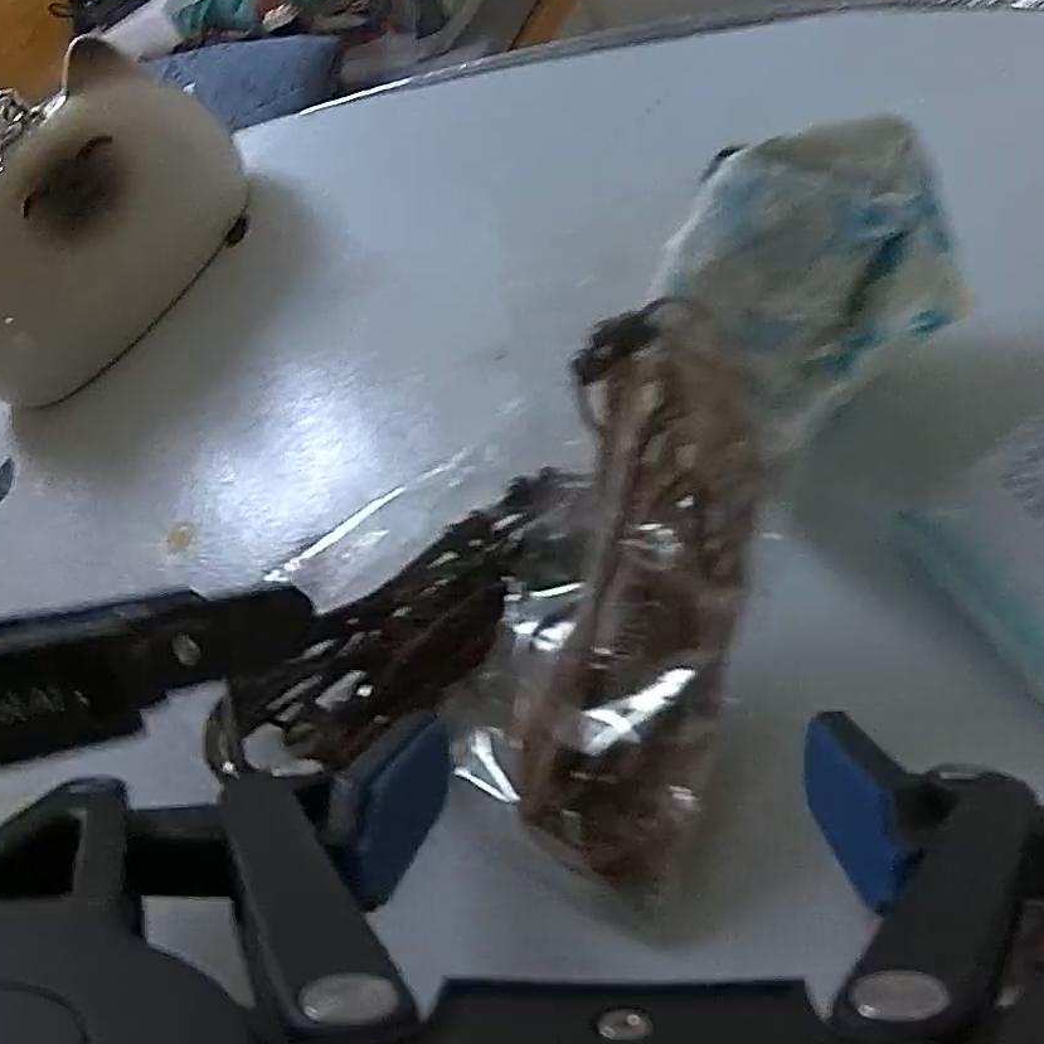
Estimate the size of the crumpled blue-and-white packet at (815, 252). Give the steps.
Real size: about 5.3 cm
Edges: (737, 148), (888, 350)
Size in pixels = sqrt((888 - 737)^2 + (350 - 148)^2) = 252 px
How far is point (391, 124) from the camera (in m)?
0.417
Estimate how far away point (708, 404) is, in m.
0.163
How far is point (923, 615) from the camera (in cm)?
20.1
